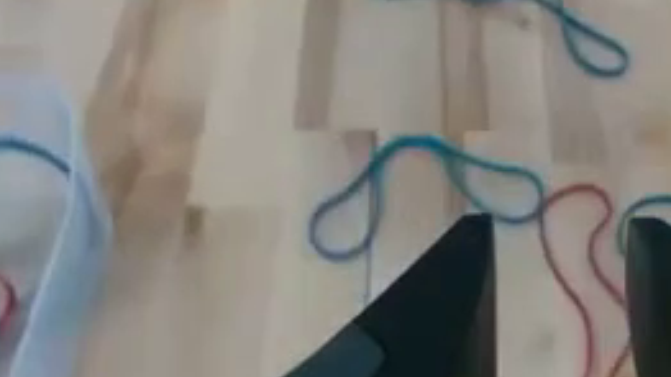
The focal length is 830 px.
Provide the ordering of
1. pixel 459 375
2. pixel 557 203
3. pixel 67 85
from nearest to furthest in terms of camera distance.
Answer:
pixel 459 375
pixel 557 203
pixel 67 85

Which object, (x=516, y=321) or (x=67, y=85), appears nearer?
(x=516, y=321)

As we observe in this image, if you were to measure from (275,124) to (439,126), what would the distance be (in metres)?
0.082

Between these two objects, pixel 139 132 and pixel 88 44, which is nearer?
pixel 139 132

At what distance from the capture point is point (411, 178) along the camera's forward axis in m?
0.406

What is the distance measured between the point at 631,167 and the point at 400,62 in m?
0.133

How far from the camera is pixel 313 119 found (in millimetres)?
429

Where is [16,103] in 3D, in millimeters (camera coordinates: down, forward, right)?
(-44, 450, -158)

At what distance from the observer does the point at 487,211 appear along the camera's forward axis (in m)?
0.393

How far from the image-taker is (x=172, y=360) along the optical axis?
0.374 meters

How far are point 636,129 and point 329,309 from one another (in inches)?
6.99

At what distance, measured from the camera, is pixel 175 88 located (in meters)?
0.446

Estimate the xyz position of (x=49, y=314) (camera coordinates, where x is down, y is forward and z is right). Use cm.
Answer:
(5.1, 37.7, -11.6)

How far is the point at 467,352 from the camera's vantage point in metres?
0.073

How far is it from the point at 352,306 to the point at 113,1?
22.7 cm

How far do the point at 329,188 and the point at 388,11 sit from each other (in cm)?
11.6

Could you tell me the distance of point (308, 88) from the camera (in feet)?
1.439

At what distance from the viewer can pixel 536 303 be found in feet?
1.207

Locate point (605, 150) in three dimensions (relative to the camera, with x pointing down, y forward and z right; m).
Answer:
(-0.019, 0.403, 0.135)

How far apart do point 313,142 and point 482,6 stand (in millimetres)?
126

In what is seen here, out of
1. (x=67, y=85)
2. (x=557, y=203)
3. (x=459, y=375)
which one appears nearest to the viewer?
(x=459, y=375)

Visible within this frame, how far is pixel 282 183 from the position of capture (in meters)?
0.411

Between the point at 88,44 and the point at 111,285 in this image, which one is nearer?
the point at 111,285
